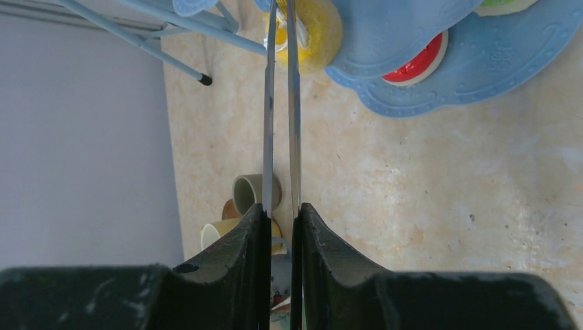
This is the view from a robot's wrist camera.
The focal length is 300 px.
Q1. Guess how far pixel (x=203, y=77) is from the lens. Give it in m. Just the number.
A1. 0.568

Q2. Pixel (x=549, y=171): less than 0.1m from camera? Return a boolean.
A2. false

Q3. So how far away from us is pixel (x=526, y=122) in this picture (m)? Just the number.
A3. 0.221

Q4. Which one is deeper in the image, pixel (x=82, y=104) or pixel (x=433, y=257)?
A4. pixel (x=82, y=104)

